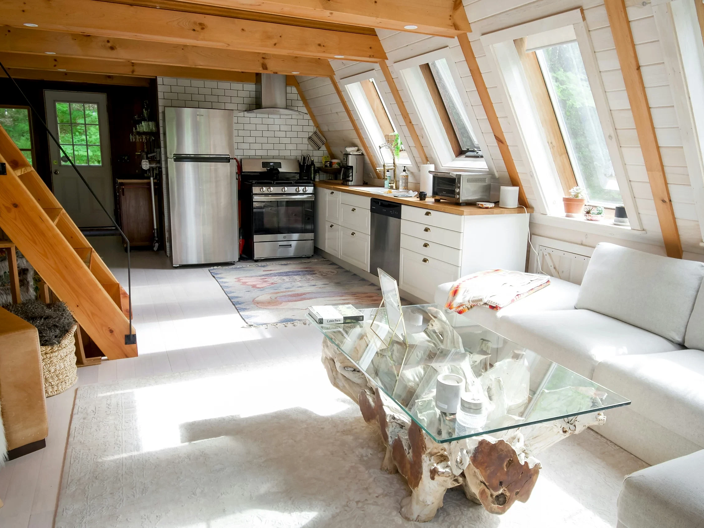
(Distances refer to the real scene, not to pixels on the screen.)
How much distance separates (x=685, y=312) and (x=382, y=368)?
171 cm

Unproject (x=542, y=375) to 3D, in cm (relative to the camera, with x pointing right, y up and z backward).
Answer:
(76, -44, -214)

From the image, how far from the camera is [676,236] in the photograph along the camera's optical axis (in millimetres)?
3201

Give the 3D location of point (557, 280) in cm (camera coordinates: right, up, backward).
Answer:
(147, -12, -386)

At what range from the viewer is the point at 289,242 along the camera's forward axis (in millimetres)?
6676

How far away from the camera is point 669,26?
2506mm

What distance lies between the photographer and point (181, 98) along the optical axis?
6.59 meters

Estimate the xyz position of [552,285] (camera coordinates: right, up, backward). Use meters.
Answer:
(1.37, -0.15, -3.70)

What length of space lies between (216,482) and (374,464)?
66 centimetres

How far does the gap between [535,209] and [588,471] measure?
2.34 m

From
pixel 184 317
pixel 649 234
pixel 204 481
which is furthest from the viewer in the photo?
pixel 184 317

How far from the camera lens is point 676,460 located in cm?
170

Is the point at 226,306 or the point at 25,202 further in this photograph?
the point at 226,306

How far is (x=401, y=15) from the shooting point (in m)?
3.44

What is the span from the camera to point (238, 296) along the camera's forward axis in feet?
16.4

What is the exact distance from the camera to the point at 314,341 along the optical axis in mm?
3868

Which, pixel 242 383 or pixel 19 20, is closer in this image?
pixel 242 383

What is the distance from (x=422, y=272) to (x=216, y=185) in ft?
9.49

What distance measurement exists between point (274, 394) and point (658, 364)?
1.92 meters

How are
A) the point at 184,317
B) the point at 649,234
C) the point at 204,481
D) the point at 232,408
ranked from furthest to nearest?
the point at 184,317, the point at 649,234, the point at 232,408, the point at 204,481

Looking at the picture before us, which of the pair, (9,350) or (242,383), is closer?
(9,350)

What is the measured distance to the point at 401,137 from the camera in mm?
5554

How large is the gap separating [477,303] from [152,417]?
6.59 feet
